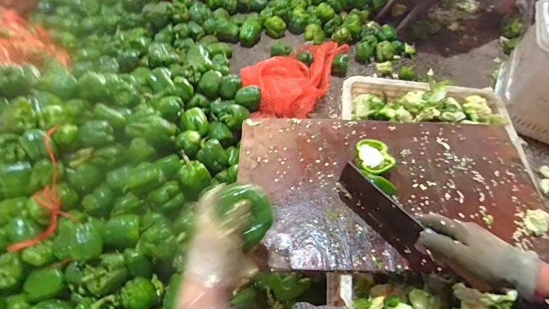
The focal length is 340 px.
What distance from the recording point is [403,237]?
0.522m

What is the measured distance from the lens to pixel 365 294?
56.0 centimetres

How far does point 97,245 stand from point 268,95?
570 mm

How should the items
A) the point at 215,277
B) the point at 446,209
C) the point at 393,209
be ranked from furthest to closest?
the point at 446,209, the point at 393,209, the point at 215,277

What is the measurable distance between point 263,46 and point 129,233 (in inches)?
35.99

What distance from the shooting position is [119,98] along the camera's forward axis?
91.0 centimetres

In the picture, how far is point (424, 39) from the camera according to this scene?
4.618 ft

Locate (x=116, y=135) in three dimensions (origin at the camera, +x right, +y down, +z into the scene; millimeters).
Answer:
(-389, -48, 849)

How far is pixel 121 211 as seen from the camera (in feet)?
2.556

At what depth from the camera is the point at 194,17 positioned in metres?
1.356

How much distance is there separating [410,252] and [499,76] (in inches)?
41.62

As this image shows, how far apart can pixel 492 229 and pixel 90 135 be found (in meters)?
0.861

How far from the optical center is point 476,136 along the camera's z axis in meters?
0.659

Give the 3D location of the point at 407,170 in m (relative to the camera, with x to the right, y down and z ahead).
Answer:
(0.246, 0.029, 0.614)

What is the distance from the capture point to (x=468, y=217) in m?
0.558

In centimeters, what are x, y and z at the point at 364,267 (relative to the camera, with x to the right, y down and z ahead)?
(13.7, 17.0, 50.9)

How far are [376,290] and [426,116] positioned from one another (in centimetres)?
38.2

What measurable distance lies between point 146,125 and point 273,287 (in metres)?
0.484

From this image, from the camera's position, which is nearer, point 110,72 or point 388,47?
point 110,72

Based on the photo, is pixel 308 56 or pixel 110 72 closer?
pixel 110 72

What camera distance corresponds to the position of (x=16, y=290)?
72.6 centimetres

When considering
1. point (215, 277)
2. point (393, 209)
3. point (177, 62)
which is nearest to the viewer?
point (215, 277)

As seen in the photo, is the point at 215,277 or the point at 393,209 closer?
the point at 215,277
